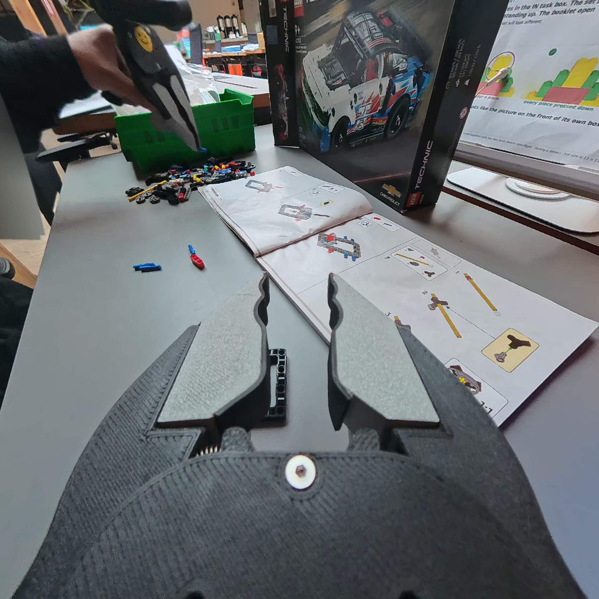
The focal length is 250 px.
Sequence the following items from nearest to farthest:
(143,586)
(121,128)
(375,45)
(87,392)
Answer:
(143,586), (87,392), (375,45), (121,128)

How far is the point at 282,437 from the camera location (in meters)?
0.172

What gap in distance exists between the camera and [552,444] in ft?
0.526

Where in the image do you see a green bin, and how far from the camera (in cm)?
(223,129), 56.2 cm

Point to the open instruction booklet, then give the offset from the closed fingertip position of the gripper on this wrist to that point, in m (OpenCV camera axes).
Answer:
(340, 246), offset (0.051, -0.052, 0.160)

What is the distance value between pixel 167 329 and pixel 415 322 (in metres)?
0.233

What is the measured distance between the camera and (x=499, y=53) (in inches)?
12.63

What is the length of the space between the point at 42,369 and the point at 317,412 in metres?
0.240

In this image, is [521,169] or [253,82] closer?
[521,169]

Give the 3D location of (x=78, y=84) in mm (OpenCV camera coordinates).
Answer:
(-320, -312, 364)

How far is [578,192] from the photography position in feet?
0.895

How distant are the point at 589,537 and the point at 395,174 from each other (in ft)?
1.249

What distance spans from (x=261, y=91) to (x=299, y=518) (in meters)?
1.043

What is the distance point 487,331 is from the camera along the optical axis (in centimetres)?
21.6

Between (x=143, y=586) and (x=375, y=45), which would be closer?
(x=143, y=586)

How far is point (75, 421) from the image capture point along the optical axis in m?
0.186

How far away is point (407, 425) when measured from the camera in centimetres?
6.3

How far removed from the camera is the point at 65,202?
46.0cm

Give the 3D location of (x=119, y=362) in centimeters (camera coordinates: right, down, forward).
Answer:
(-15.7, 5.5, 22.0)
